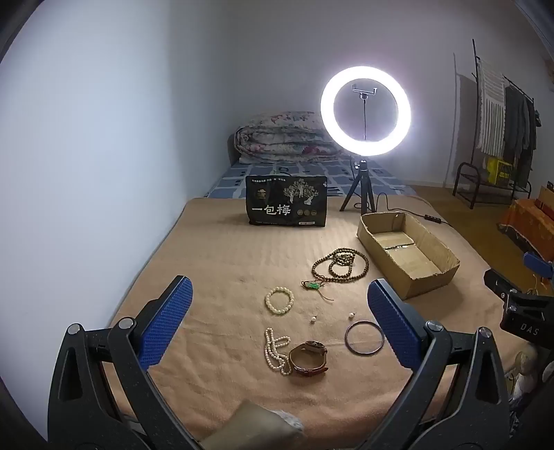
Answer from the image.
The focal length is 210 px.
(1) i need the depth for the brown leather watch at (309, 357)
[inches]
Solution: 11 in
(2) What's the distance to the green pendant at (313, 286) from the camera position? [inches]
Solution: 16 in
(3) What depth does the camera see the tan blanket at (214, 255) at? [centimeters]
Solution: 51 cm
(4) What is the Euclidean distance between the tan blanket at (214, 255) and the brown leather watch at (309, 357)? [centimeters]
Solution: 33 cm
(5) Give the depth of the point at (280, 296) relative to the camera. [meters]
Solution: 0.40 m
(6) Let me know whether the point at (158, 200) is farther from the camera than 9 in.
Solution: Yes
